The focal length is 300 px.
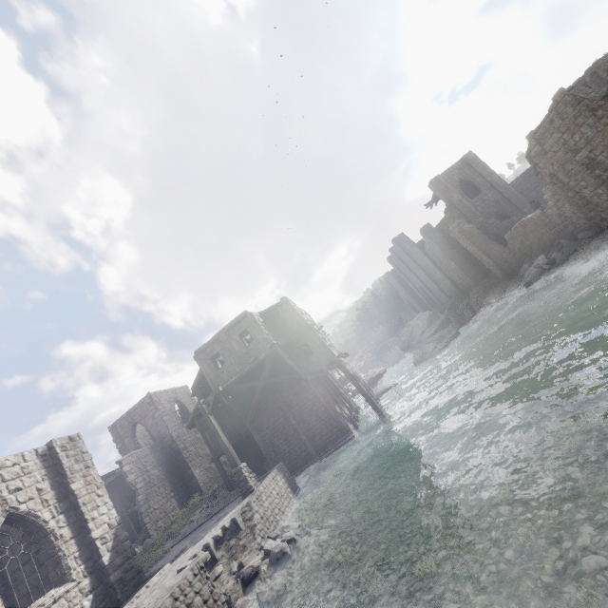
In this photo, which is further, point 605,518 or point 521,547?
point 521,547

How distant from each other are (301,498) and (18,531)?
38.6 feet

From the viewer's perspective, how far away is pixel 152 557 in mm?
14633

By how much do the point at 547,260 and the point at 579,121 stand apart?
8595 millimetres

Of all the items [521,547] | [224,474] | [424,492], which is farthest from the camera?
[224,474]

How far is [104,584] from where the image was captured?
11.1m

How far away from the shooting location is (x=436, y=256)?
1502 inches

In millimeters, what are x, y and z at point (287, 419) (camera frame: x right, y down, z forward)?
(-1078, 7487, 19719)

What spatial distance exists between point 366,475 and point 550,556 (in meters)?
8.22

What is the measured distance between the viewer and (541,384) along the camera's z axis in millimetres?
9266

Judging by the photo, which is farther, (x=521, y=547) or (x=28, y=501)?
(x=28, y=501)

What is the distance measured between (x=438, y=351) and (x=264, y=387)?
17.4 metres

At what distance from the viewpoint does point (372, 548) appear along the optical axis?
7098 mm

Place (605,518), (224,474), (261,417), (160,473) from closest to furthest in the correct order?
(605,518)
(261,417)
(224,474)
(160,473)

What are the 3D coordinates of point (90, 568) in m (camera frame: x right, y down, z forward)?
(-7.79, 9.66, 11.10)

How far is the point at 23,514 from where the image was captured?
10.6 meters

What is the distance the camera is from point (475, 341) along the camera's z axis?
21.1m

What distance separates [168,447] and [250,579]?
2420 cm

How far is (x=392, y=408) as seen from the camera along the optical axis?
1978 centimetres

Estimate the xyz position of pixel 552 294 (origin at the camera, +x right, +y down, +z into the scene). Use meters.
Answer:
(13.96, -0.56, 17.08)

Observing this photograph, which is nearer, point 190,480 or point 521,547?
point 521,547

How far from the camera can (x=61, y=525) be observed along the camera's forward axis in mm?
11219

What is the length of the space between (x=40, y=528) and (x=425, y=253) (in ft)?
136
